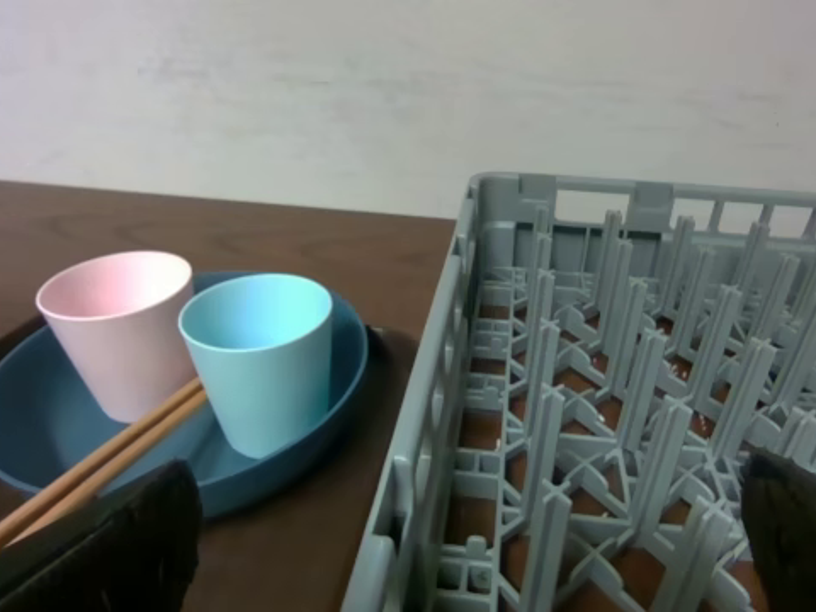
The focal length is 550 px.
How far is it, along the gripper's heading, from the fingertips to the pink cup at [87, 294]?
21.4 cm
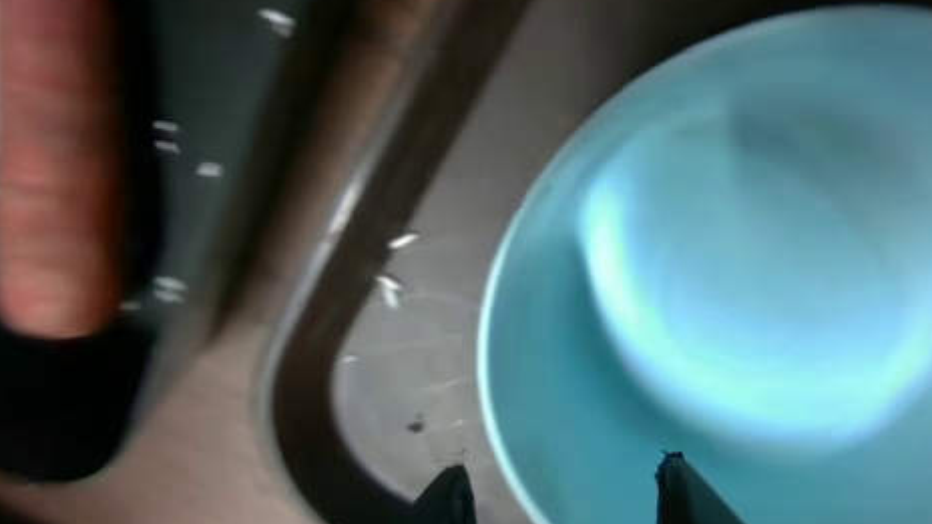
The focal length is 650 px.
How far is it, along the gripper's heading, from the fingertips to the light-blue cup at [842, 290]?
7.0 cm
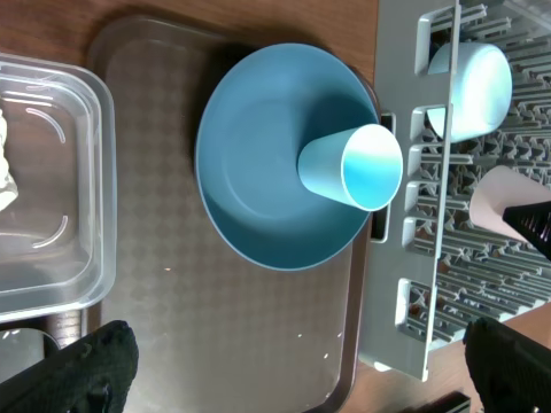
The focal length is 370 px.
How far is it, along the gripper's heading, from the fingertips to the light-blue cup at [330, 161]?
24.4 cm
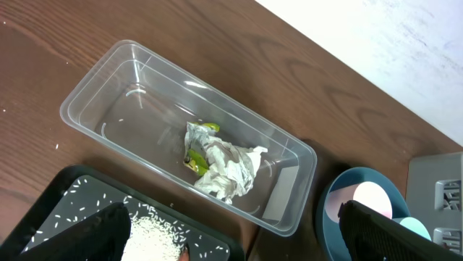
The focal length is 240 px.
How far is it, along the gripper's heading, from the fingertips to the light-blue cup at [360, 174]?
29.1 cm
